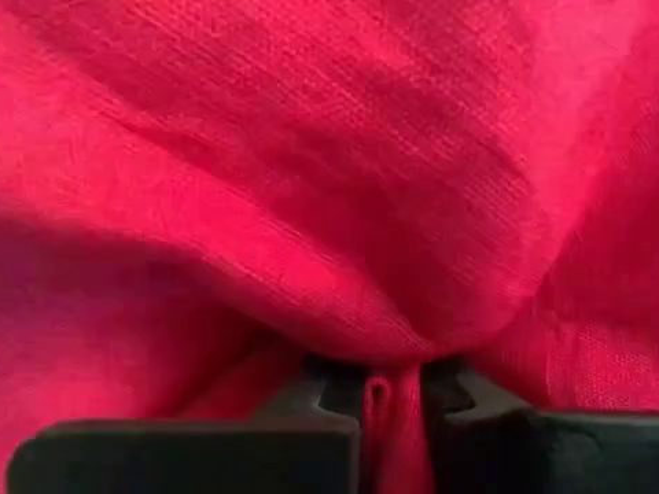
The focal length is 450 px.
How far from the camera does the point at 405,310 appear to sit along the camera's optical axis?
79 mm

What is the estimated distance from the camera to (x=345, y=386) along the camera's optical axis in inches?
2.62

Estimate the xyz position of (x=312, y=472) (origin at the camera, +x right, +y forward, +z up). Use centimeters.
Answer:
(-0.1, 3.5, -1.8)

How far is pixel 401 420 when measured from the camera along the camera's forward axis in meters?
0.072

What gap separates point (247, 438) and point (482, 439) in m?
0.028

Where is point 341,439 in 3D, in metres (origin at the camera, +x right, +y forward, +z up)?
(0.001, 0.034, -0.015)

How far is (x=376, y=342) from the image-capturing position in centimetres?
7.3

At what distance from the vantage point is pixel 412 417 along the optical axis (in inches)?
2.78

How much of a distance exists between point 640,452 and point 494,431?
13 millimetres

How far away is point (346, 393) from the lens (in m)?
0.064

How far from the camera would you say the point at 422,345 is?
0.077 metres

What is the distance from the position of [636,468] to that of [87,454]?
0.144 feet

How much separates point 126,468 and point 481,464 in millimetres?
36

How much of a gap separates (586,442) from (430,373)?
37 millimetres

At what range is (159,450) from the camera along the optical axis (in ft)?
0.113

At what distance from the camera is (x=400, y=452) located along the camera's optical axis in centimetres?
7.2

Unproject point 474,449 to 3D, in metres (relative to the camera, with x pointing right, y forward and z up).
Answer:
(0.016, 0.050, -0.023)
